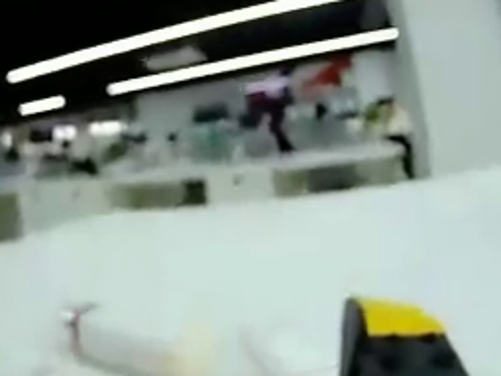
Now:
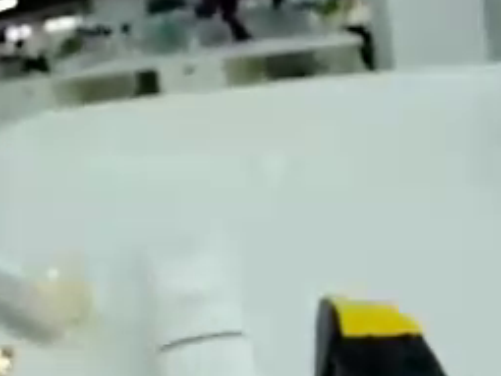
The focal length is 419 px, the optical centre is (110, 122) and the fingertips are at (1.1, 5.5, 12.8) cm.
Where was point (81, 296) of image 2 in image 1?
[207, 361]
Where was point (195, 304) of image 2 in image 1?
[304, 367]
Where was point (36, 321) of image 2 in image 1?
out of view
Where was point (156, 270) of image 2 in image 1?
[264, 342]
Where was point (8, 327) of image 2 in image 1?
out of view
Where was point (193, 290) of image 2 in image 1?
[299, 357]
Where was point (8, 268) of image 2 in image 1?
[150, 336]
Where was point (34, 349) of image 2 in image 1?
out of view
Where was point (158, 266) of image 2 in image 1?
[265, 339]
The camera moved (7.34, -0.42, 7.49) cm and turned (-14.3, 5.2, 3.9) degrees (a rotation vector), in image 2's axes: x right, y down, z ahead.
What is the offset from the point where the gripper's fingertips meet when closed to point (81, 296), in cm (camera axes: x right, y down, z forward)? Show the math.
Same point in image 1: (207, 361)
Lens distortion: too large to triangulate
Depth by eye ≈ 23.5 cm
Right of the camera ≈ -1.7 cm
Down from the camera ≈ 10.4 cm
Offset = (right, down, depth) − fingertips = (-1.7, 10.4, 23.5) − (1.1, 5.5, 12.8) = (-2.8, 4.9, 10.7) cm
Between the fingers? no
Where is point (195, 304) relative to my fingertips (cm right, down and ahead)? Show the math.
Same point in image 1: (304, 367)
Lens distortion: too large to triangulate
Depth by eye ≈ 18.2 cm
Right of the camera ≈ 4.0 cm
Down from the camera ≈ 8.6 cm
Offset = (right, down, depth) − fingertips = (4.0, 8.6, 18.2) − (1.1, 5.5, 12.8) = (2.9, 3.1, 5.4) cm
Between the fingers? no
